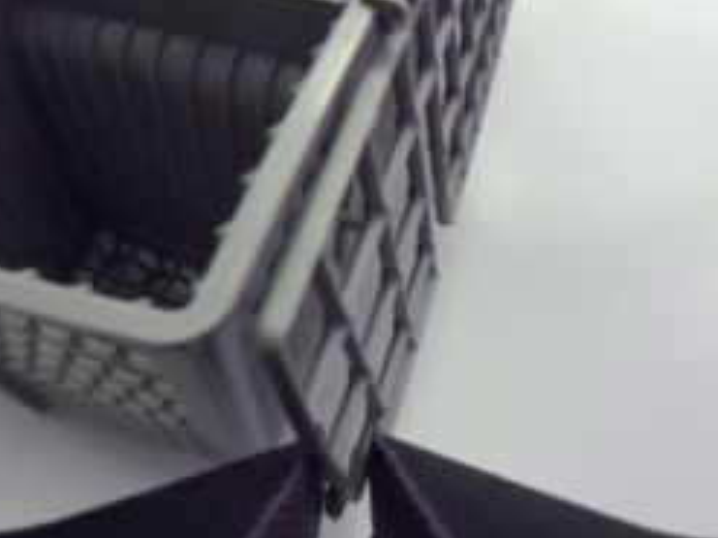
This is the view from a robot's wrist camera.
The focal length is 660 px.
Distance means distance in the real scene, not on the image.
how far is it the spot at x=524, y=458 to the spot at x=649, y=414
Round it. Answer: 4cm
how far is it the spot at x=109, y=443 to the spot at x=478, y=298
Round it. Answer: 11cm
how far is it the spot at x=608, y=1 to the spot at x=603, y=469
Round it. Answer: 20cm
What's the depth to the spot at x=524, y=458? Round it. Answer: 17cm
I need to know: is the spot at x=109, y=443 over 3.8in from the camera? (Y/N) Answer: Y
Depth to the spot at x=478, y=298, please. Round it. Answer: 19cm
